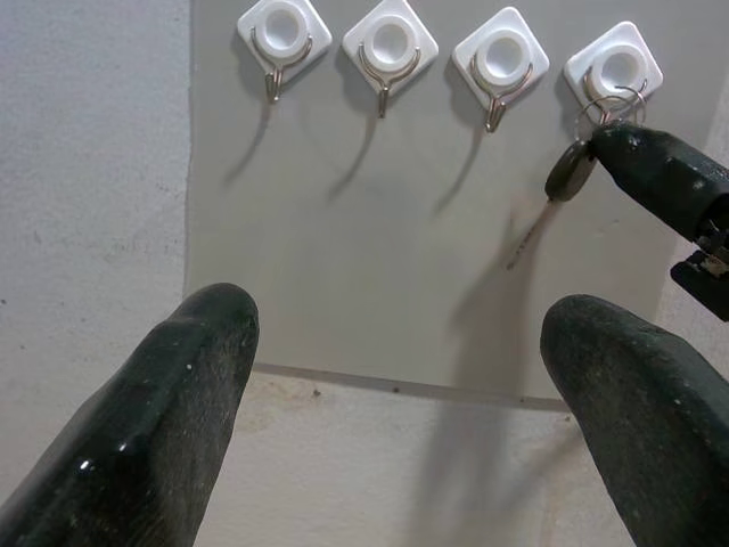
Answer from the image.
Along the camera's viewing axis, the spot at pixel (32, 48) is 26.6 cm out.
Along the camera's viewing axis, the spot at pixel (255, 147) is 27.4 cm out.
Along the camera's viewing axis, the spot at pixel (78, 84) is 27.0 cm out.
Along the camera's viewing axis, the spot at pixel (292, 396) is 31.7 cm out.
